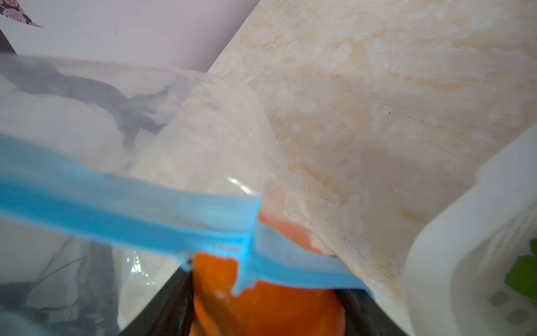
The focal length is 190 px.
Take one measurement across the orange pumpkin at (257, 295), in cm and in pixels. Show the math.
Physical size ≈ 5.9 cm
Edges: (194, 294), (336, 297)
Size in the image = √((336 - 194)² + (297 - 294)²) = 142 px
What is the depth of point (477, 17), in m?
0.198
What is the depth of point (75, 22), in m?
0.344
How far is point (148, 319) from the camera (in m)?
0.060
